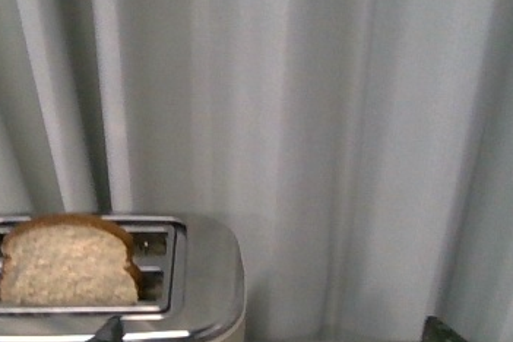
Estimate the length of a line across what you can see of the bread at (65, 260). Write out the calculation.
True span ~ 9.1 cm
Opposite edges: (3, 260), (132, 260)
Span in pixels = 132 - 3 = 129 px
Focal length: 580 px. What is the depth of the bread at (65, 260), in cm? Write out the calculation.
Depth = focal length * true span / span in pixels = 580 * 9.1 / 129 = 40.9 cm
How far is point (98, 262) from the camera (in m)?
0.403
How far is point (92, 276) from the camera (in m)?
0.406
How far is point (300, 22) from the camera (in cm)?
46.4
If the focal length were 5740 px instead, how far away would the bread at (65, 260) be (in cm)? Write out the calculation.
Depth = focal length * true span / span in pixels = 5740 * 9.1 / 129 = 404.9 cm
